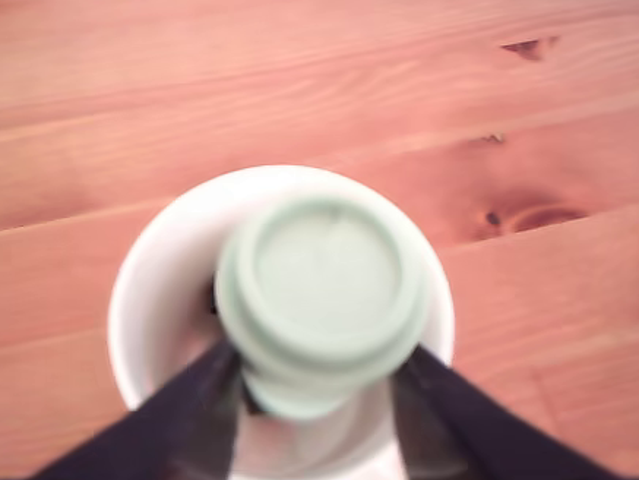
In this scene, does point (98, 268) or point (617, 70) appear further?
point (617, 70)

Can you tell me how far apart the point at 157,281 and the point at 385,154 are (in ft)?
0.442

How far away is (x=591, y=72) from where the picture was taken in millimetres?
311

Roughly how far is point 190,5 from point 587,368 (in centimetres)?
22.9

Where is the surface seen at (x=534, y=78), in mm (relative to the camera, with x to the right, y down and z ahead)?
(99, -75, 306)

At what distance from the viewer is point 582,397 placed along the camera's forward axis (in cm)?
24.3

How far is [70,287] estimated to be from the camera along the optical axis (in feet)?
0.785

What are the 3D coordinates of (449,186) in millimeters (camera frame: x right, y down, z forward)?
(54, -22, 276)

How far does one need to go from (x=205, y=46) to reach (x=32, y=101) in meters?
0.079

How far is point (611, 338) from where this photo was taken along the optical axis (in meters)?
0.254

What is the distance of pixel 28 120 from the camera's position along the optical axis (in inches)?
10.54

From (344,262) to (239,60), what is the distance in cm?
20.4

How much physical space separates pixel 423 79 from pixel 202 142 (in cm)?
10.5

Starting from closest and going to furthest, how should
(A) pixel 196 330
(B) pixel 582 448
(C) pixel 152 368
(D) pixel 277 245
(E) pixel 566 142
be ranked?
(D) pixel 277 245
(C) pixel 152 368
(A) pixel 196 330
(B) pixel 582 448
(E) pixel 566 142

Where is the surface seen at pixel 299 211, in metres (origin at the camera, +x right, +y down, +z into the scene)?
(-0.004, -0.005, 0.113)

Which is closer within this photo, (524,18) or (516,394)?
(516,394)

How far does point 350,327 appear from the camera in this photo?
10.8cm

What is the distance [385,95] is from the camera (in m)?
0.293

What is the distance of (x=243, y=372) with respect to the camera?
0.122 meters

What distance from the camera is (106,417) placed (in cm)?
22.2

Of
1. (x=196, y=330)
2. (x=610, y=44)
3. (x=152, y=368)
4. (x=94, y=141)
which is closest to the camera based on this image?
(x=152, y=368)

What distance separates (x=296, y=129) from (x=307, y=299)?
0.594 ft
